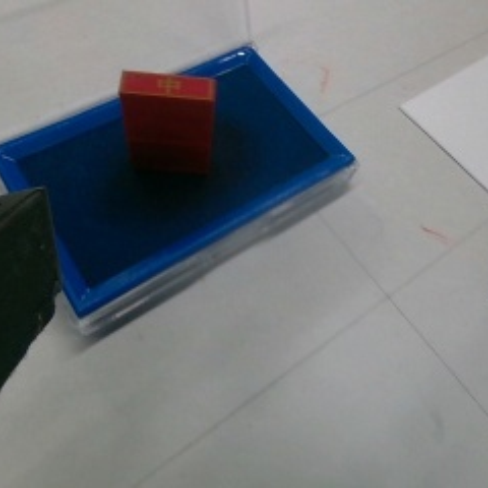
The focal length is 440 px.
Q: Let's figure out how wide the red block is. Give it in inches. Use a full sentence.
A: The red block is approximately 1.3 inches in width.
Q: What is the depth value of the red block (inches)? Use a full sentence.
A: From the lens, the red block is about 6.4 inches away.
